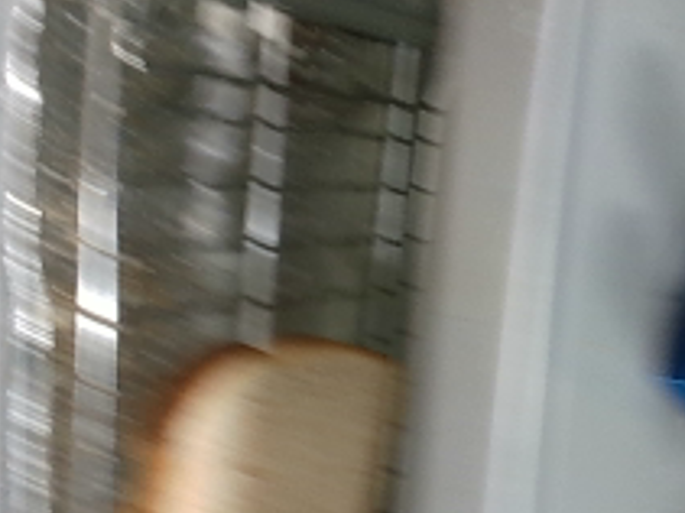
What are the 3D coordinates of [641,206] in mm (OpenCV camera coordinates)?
(75, -13, 244)

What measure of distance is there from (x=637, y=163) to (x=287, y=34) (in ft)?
0.596

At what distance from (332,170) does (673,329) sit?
183 millimetres

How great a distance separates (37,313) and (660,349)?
0.185 meters

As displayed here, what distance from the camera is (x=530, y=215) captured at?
0.691 ft

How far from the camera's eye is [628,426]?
258 millimetres

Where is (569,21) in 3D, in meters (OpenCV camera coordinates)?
(0.047, -0.049, 0.207)

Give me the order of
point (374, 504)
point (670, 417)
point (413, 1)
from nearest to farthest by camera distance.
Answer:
point (413, 1) < point (670, 417) < point (374, 504)

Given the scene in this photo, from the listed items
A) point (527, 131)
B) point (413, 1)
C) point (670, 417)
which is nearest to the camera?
point (527, 131)

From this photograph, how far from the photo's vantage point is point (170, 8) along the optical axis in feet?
1.132

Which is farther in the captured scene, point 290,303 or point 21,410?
point 290,303

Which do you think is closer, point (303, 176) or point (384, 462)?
point (384, 462)

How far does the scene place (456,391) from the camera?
0.218 metres

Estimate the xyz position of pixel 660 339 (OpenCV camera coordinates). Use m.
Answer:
(0.087, 0.023, 0.265)

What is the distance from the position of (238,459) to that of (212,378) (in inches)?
1.09

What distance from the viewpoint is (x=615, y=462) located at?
0.835 ft

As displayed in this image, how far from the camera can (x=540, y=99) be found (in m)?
0.207

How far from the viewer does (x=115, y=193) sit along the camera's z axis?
0.340 metres

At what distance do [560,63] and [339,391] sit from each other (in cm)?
15.0

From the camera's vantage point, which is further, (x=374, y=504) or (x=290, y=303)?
(x=290, y=303)

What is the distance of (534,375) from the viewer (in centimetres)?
21.7

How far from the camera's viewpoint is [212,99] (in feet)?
1.199

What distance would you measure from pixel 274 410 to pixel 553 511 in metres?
0.099
